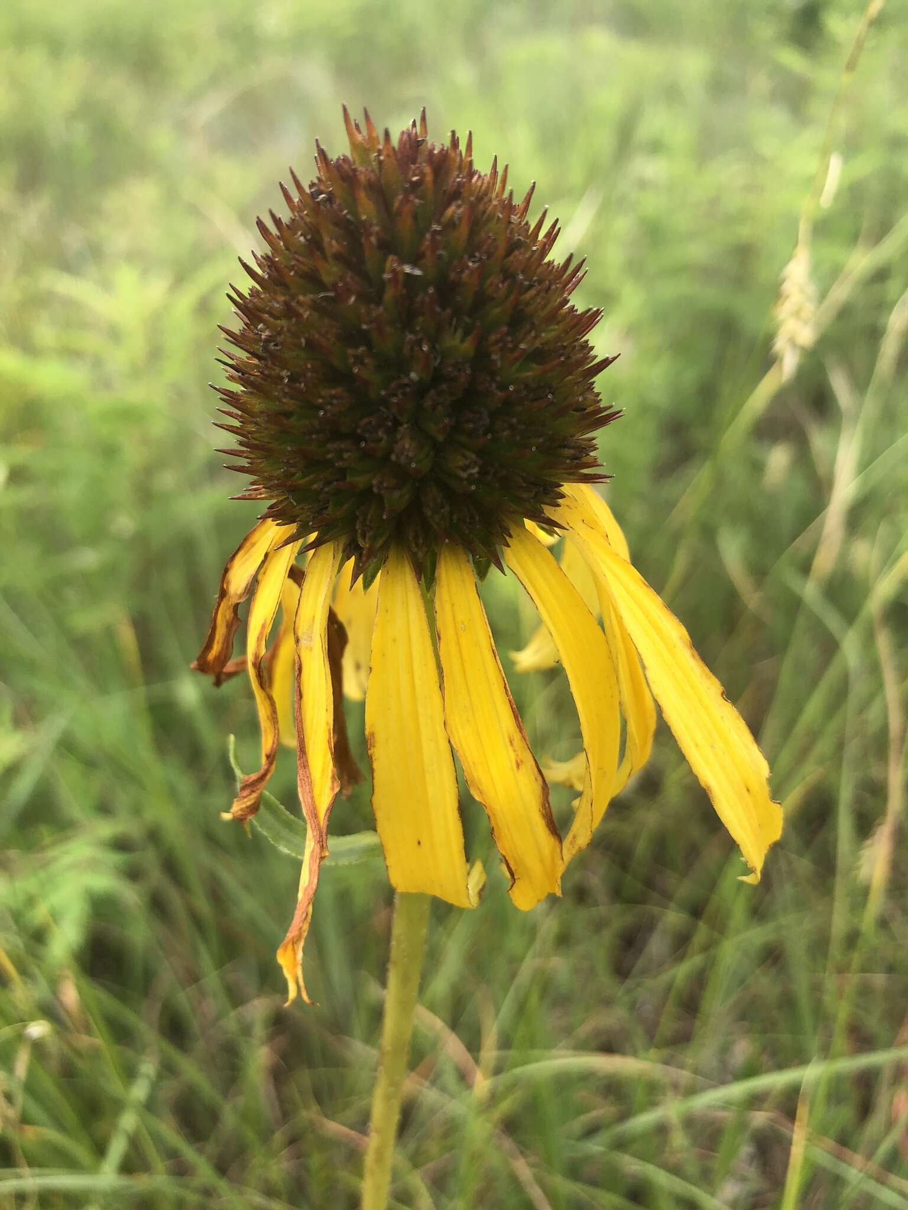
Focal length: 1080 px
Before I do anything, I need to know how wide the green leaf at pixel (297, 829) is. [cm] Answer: 0.3 centimeters.
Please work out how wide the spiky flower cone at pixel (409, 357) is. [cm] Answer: 2.7 centimeters.
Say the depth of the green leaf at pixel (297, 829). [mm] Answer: 83 millimeters.
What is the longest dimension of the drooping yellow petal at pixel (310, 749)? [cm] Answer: 3.2 centimeters.
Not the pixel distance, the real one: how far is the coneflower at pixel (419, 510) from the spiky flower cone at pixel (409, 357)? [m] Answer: 0.011 meters.
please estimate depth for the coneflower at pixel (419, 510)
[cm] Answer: 7.9 centimeters.
